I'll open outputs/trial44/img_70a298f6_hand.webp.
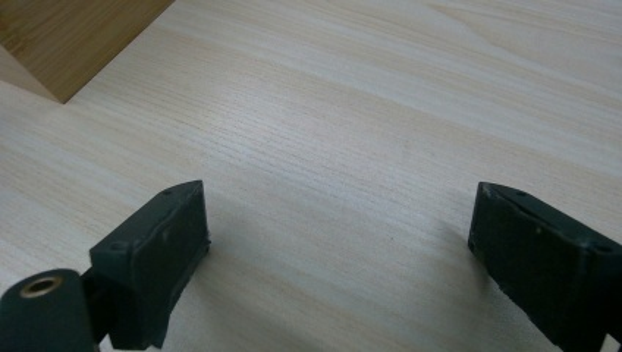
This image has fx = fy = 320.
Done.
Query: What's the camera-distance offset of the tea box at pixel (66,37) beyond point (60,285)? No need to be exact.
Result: 3 in.
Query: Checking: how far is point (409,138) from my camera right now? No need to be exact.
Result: 5 in.
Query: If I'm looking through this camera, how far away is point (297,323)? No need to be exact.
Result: 4 in.
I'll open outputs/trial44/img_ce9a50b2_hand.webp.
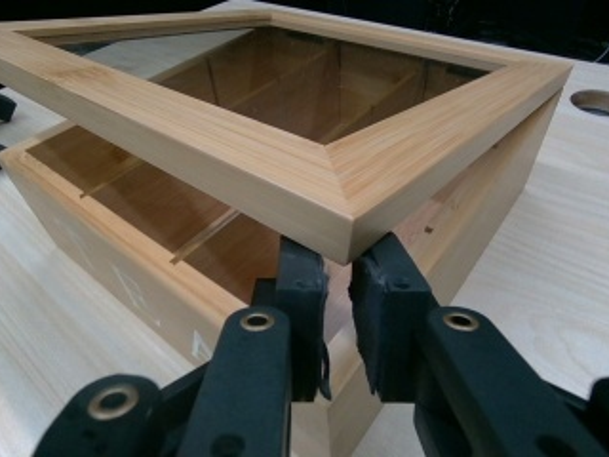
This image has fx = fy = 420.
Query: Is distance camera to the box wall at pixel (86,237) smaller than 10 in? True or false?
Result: True.
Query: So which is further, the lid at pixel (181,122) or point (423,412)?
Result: The lid at pixel (181,122).
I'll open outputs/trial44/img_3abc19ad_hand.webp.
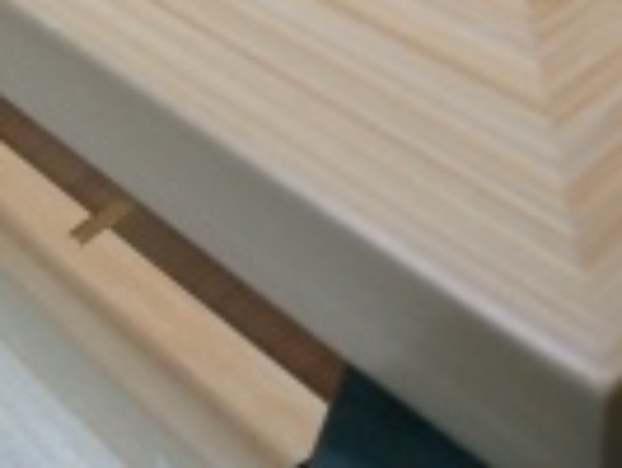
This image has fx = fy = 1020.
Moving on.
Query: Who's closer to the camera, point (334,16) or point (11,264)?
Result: Point (334,16).
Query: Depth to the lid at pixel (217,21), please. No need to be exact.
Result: 3 in.
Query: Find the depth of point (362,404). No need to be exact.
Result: 3 in.
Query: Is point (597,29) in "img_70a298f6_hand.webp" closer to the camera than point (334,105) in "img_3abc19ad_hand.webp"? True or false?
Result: False.
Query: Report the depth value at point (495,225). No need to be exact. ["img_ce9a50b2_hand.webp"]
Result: 10 in.
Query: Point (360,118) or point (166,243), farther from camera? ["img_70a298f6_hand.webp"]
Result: Point (360,118).
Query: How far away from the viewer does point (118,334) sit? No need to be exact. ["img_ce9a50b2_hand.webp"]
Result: 9 in.
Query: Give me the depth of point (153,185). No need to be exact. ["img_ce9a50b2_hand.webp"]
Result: 9 in.
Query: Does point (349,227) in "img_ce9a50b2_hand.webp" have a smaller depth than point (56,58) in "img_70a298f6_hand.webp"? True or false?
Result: True.
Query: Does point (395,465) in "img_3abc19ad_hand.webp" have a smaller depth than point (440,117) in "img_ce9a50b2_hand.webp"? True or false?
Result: True.
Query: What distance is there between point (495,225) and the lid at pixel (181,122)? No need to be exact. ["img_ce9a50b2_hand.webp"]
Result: 8 in.
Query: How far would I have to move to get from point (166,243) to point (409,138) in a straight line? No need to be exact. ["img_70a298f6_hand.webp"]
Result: 4 in.
